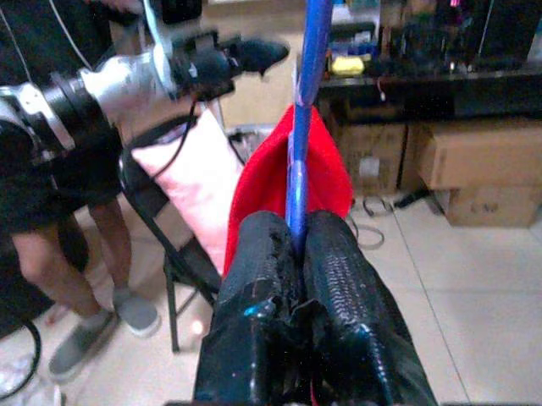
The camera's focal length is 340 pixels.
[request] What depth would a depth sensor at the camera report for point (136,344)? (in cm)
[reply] 113.0 centimeters.
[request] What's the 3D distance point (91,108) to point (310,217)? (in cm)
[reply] 32.2 centimeters.
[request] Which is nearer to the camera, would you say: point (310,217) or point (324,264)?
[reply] Point (324,264).
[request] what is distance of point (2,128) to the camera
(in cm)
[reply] 29.3 centimeters.
